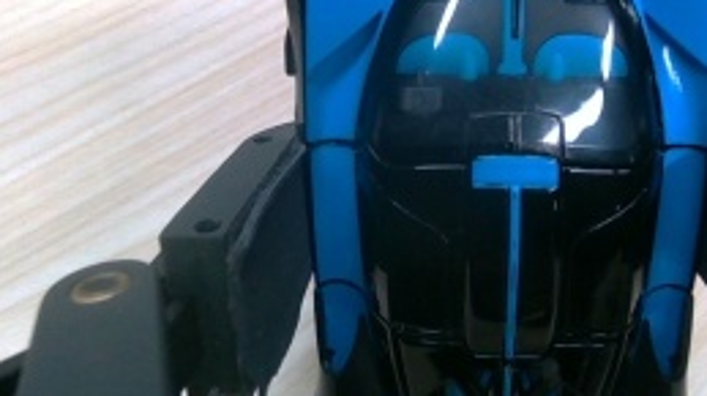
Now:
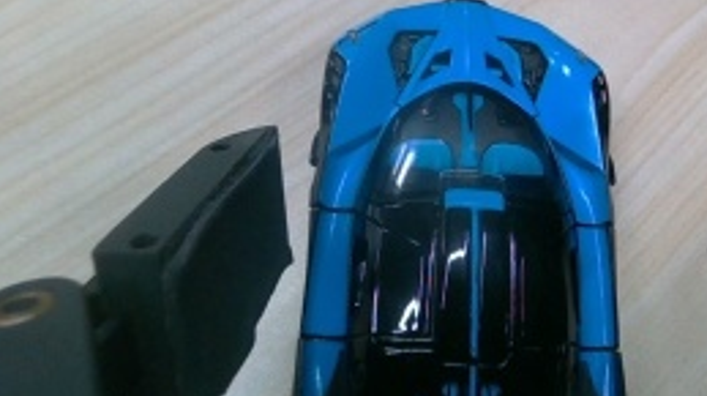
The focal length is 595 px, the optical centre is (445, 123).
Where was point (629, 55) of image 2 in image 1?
hidden
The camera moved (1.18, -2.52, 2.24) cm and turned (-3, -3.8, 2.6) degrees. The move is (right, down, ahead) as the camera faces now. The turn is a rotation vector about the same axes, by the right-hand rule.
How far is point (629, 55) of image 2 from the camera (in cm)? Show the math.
In image 1: hidden, so can't triangulate
Estimated depth ≈ 17.5 cm
